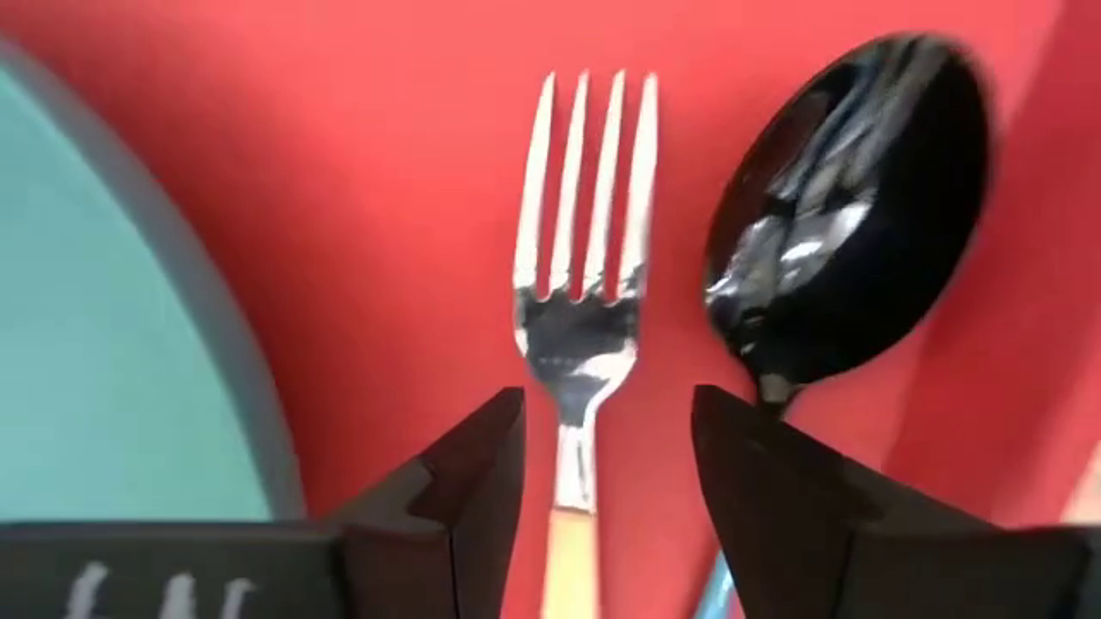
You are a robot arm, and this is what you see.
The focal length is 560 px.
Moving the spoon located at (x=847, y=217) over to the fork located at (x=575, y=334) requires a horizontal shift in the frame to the left.
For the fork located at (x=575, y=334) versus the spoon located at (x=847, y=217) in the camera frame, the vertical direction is down.
